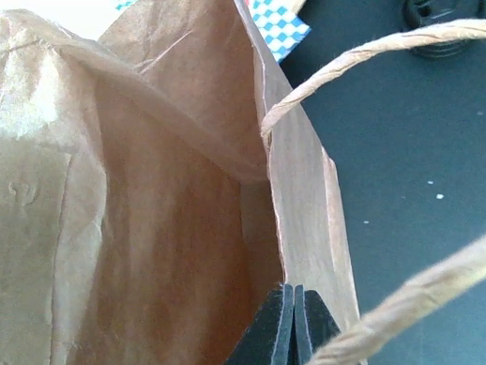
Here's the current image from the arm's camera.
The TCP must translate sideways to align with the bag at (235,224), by 6 centimeters to the left.
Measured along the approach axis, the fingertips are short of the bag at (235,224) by 22 centimeters.
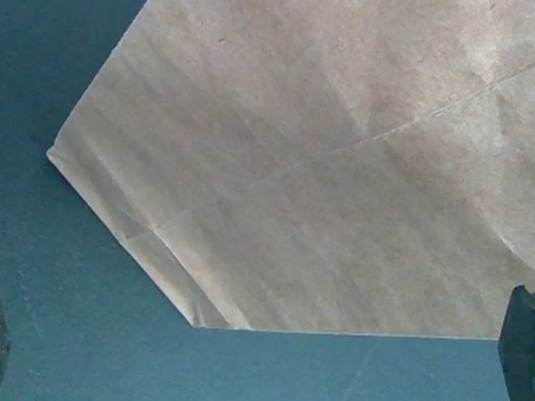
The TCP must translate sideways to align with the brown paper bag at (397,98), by 3 centimeters to the right.
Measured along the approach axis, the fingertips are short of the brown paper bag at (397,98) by 3 centimeters.
